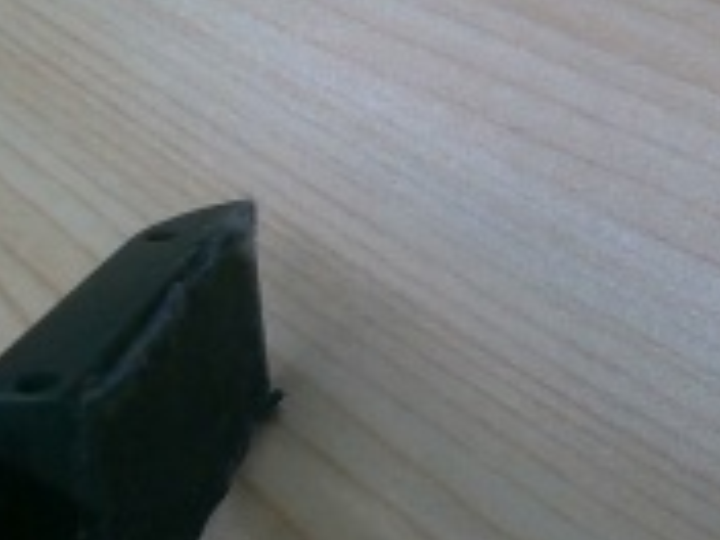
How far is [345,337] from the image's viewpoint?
0.121 m

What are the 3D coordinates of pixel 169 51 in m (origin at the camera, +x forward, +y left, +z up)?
(0.144, 0.029, 0.034)

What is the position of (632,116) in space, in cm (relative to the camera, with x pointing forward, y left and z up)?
(12.7, -4.0, 2.3)

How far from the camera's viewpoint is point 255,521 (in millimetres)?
114

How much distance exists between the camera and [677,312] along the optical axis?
11.5cm

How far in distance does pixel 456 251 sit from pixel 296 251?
0.87 inches

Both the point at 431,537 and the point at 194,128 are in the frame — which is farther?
the point at 194,128

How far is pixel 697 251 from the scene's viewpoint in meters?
0.118

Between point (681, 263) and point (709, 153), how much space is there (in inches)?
0.72

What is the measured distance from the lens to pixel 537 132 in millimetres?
128

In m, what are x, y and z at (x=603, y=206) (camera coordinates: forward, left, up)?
(0.122, -0.034, 0.009)

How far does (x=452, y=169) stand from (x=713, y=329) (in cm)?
4.3

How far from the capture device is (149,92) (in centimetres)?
14.1

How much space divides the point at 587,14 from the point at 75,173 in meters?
0.080

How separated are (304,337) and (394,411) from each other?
1.6cm

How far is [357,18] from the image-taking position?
0.463ft

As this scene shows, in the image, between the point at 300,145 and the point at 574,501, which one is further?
the point at 300,145

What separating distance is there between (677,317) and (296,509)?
5.4cm

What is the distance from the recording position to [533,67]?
13.3cm

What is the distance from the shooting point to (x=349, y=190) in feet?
0.425
